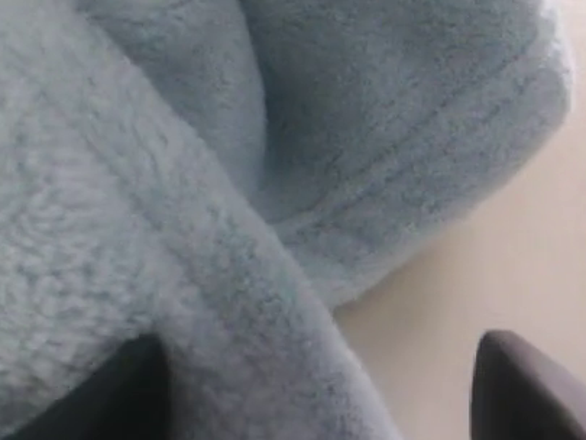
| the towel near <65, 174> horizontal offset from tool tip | Left by 40 millimetres. |
